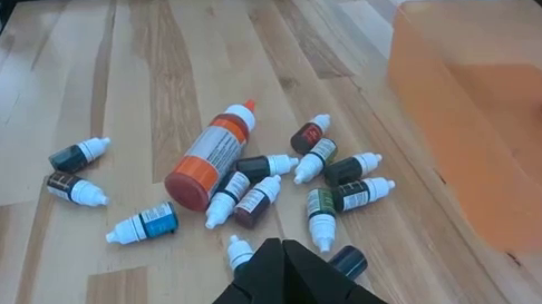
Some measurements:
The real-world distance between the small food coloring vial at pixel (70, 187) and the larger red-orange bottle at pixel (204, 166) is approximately 100 mm.
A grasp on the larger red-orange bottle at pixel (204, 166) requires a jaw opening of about 32 mm.
